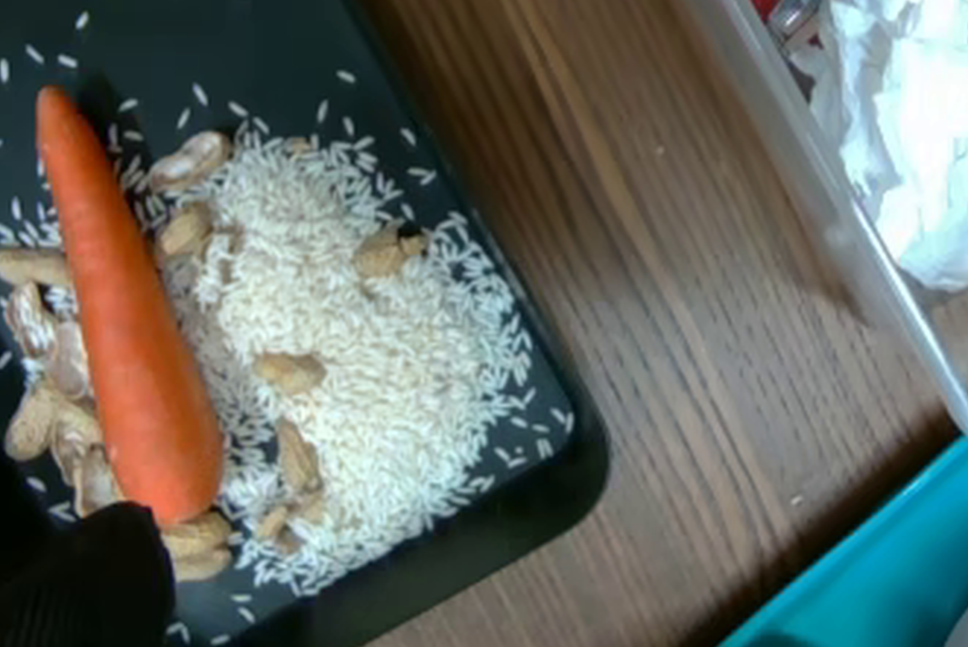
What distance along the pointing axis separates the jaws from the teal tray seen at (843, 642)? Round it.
16 cm

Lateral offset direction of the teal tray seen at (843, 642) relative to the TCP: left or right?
right

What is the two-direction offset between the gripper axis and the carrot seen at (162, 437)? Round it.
left: 14 cm, down: 11 cm

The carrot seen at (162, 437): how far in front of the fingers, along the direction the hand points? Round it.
15 cm

